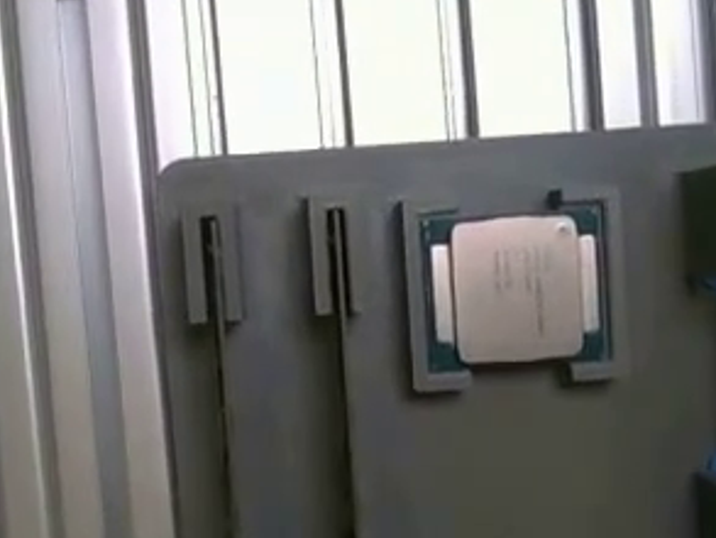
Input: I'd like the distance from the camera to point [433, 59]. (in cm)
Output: 31.4 cm
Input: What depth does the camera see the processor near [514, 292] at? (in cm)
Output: 29.1 cm
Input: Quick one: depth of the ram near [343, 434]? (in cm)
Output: 29.8 cm
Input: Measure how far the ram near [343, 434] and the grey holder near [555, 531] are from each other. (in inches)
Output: 2.9 in
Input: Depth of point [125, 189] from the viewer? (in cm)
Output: 30.4 cm
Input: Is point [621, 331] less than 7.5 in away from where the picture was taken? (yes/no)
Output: no
